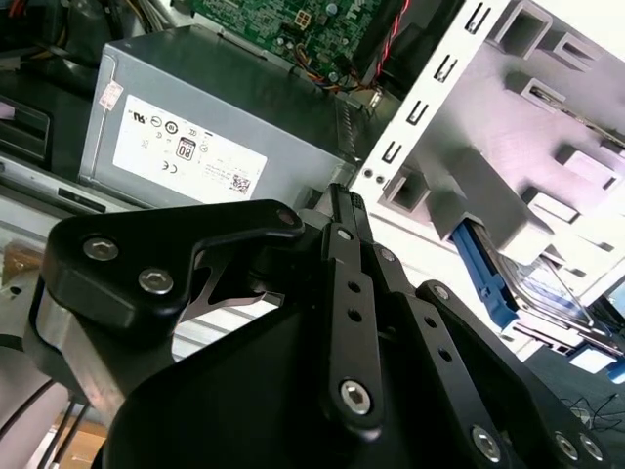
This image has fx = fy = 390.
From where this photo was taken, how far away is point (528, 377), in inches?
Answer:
3.6 inches
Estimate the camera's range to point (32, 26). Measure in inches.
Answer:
11.6 inches
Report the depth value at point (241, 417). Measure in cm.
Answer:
6.0 centimeters
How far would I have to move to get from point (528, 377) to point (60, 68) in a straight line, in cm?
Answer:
39.8 centimeters
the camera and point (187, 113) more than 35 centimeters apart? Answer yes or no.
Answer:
no
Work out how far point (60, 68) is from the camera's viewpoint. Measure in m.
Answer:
0.328 meters
